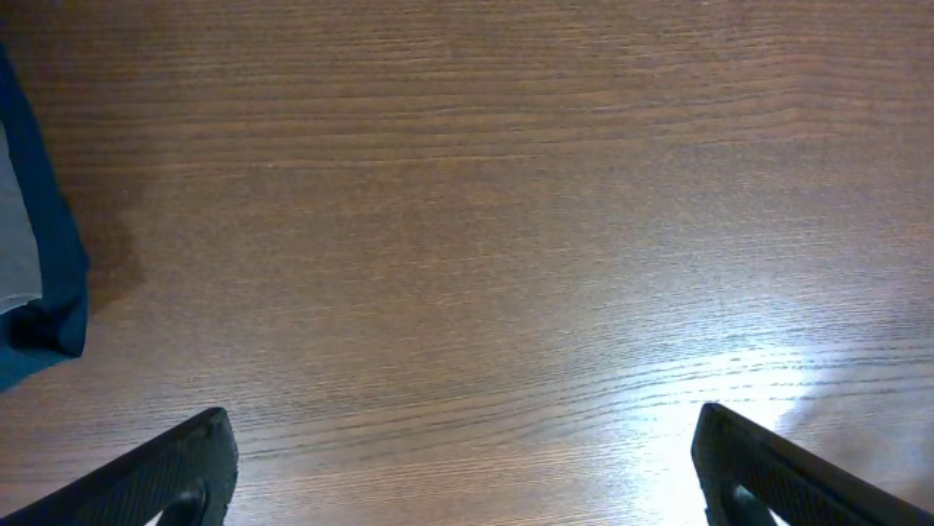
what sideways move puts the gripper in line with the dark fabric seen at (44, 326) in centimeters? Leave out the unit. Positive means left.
+19.3

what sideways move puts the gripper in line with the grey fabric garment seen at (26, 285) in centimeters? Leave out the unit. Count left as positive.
+18.6

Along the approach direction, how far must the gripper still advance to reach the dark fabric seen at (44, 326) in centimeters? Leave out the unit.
10.8

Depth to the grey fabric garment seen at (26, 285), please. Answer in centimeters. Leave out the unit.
19.8

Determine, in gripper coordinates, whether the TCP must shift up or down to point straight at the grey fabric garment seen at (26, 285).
down

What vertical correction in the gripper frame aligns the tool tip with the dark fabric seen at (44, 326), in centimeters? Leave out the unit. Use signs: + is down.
+4.8

